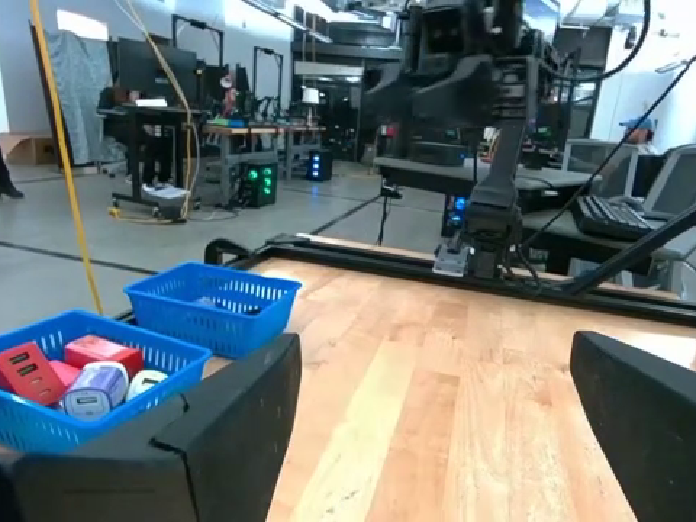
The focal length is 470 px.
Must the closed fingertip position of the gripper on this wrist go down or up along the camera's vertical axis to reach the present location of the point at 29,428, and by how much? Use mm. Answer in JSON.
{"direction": "down", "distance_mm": 87}

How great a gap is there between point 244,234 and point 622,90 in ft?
10.605

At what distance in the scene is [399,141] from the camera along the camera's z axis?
1272 mm

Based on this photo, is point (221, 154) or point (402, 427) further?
point (221, 154)

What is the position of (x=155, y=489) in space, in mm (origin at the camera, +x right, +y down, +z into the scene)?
(-22, 26, 55)

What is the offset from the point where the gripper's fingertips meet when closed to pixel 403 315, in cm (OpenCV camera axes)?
(5.5, 5.2, 51.5)

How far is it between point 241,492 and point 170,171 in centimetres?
455.9

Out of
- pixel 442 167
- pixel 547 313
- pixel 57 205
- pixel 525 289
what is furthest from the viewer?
pixel 57 205

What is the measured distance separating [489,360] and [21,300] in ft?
8.612

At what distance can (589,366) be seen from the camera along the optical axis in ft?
0.306

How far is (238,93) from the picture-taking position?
4.491m

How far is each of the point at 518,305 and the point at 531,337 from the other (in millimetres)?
110

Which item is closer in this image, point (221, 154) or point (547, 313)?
point (547, 313)

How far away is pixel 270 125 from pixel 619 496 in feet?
14.582

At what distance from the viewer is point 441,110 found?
39.9 cm

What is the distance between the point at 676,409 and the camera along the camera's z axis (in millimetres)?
68

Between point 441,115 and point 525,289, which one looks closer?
point 441,115

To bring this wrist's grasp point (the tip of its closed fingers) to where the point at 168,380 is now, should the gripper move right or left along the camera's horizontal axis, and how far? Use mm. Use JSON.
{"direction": "left", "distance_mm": 147}

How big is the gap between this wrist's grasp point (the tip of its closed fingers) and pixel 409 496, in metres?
0.256

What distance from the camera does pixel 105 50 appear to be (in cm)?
425.5

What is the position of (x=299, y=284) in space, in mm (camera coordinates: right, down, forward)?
(-53, 27, 533)

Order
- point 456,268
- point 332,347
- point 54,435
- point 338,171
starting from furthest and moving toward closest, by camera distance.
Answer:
1. point 338,171
2. point 456,268
3. point 332,347
4. point 54,435

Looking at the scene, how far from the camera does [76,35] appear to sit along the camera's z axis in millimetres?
4131

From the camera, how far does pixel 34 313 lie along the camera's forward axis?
2321 mm

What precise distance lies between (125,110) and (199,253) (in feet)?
4.355

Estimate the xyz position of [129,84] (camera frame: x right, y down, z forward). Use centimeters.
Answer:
(-163.3, -132.7, 369.1)

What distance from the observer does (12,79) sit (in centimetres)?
461.2
